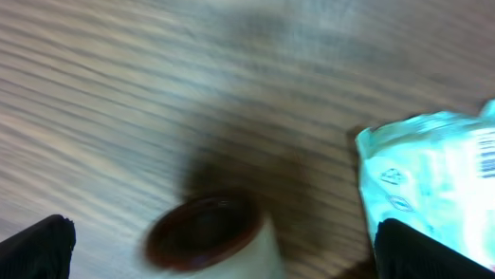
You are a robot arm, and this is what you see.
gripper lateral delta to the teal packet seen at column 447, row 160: Right by 107 mm
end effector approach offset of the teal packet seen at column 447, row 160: 58 mm
